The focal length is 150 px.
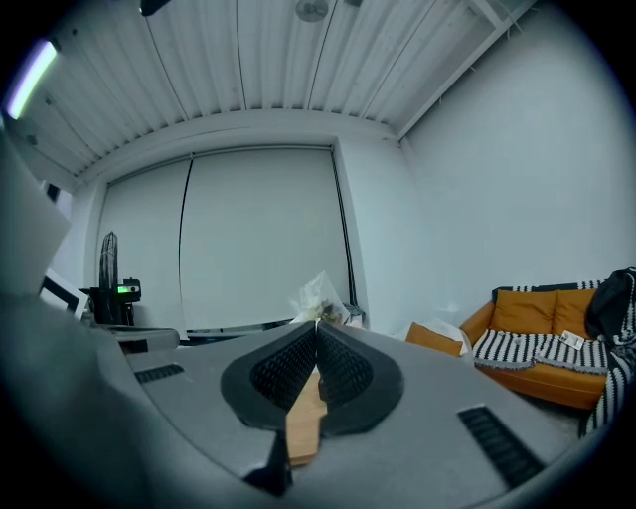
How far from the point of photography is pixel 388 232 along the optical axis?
1279 mm

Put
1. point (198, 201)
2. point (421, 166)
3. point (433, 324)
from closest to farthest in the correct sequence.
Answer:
point (433, 324) → point (198, 201) → point (421, 166)

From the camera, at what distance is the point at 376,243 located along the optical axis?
1239mm

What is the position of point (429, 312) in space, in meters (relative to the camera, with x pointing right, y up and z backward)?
(1.120, -0.611, -1.276)

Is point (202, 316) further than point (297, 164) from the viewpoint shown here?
No

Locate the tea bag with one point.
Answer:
[321, 295]

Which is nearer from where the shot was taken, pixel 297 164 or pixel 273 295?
pixel 273 295

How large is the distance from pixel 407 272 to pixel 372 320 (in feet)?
1.803

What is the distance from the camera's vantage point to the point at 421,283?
1.290 metres

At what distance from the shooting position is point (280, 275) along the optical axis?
1.222 metres

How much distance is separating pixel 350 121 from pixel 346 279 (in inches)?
65.56

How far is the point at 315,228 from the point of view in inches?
53.18

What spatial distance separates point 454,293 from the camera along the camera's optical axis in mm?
1126

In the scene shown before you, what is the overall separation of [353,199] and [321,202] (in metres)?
0.312

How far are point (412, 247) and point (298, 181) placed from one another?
4.169 ft

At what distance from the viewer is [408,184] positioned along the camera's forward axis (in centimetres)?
142.2

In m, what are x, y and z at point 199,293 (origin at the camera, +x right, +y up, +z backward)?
(-0.996, -0.339, -1.025)

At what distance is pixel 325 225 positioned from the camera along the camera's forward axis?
137.9 centimetres
